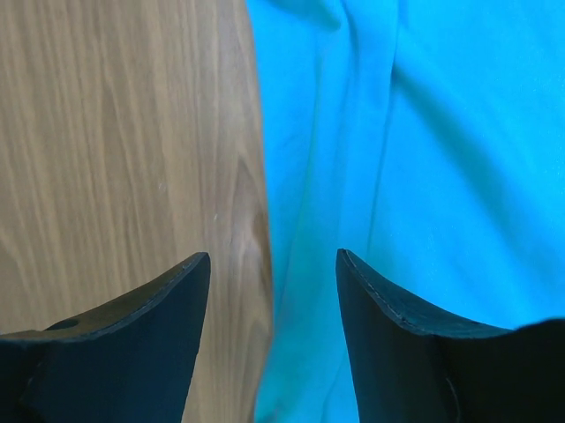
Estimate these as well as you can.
<question>State the lateral offset of the cloth at (415, 112) with respect to the gripper tips.</question>
<answer>Should be 6.6 centimeters to the right.</answer>
<question>Project the fingertip-to-cloth at (415, 112) vector onto the approach axis: how long is it?</question>
<answer>5.7 centimeters ahead.</answer>
